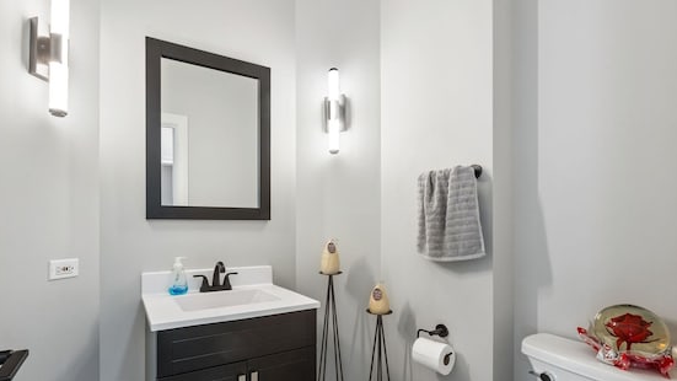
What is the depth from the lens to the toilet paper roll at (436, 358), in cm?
137.8
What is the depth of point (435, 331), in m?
1.450
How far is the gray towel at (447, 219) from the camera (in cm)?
131.5
